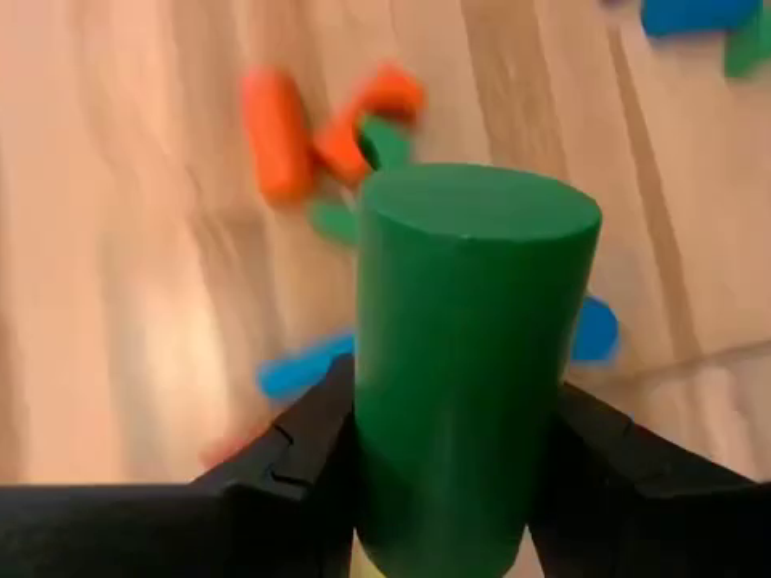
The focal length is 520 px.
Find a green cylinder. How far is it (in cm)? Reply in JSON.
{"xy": [479, 233], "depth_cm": 5.9}
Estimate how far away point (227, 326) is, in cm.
27.2
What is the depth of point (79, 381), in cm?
26.0
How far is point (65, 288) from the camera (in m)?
0.264
